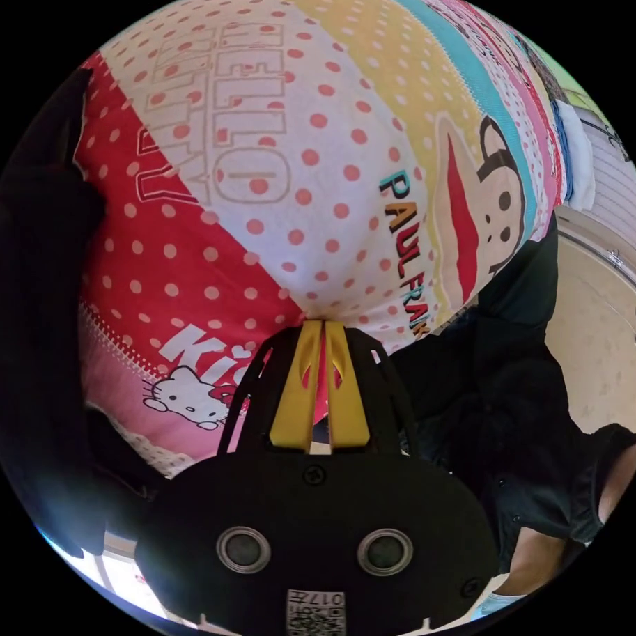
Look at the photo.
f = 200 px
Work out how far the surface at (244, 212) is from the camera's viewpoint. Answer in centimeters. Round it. 8cm.
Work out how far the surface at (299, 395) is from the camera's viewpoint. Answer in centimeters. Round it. 8cm.
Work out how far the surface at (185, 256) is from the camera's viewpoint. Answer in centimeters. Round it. 8cm.
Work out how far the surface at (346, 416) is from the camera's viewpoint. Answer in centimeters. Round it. 7cm.
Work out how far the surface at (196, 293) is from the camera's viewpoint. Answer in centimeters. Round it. 9cm.
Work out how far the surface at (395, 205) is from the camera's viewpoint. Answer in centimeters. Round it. 9cm.
